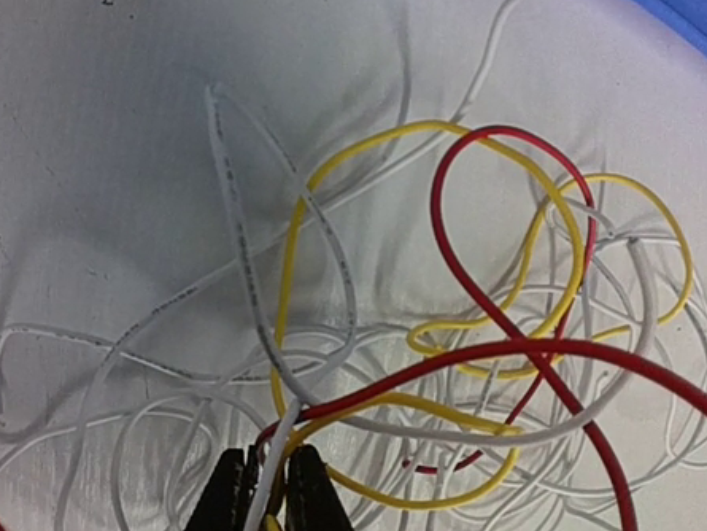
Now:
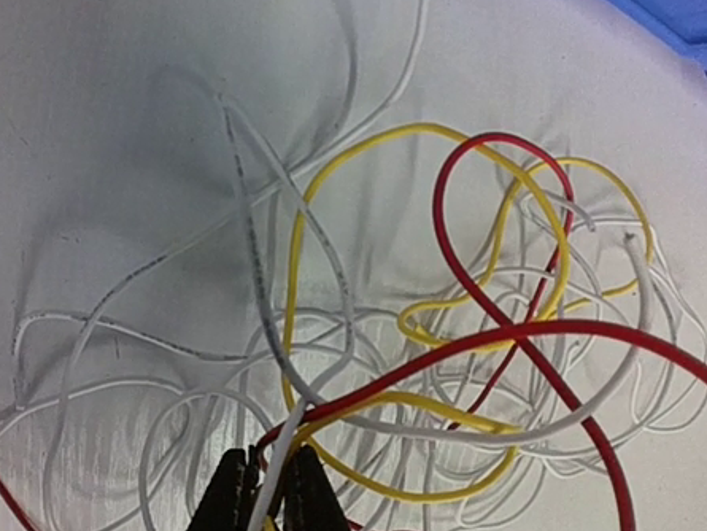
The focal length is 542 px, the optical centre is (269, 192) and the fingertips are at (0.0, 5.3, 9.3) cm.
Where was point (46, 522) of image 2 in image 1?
out of view
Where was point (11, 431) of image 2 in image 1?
[25, 459]
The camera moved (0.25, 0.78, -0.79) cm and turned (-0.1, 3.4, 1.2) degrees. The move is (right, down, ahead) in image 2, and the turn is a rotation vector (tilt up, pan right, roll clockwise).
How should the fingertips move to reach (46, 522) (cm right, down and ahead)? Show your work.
Match in image 1: out of view, so can't triangulate
Depth by eye ≈ 11.8 cm
Right of the camera ≈ -5.9 cm
Down from the camera ≈ 8.8 cm
Offset = (right, down, depth) - fingertips = (-5.9, 8.8, 11.8) - (0.0, 5.3, 9.3) = (-5.9, 3.5, 2.5) cm
If I closed now, would that point be between the fingertips? no
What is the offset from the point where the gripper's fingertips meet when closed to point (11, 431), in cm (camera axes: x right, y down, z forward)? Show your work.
Match in image 1: (25, 459)
Lens distortion: too large to triangulate
Depth by eye ≈ 11.5 cm
Right of the camera ≈ -6.4 cm
Down from the camera ≈ 5.9 cm
Offset = (right, down, depth) - fingertips = (-6.4, 5.9, 11.5) - (0.0, 5.3, 9.3) = (-6.4, 0.6, 2.2) cm
If I closed now, would that point be between the fingertips? no
